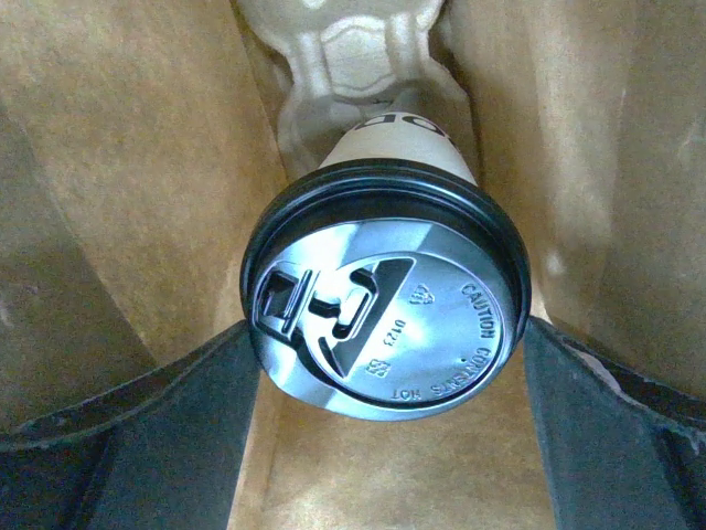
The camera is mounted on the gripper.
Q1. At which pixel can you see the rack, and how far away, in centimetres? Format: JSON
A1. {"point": null, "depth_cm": null}

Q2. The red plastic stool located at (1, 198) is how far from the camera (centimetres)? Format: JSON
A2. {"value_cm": null}

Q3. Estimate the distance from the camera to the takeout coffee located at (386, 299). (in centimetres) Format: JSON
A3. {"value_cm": 13.1}

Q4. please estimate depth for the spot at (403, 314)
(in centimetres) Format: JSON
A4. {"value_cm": 13.3}

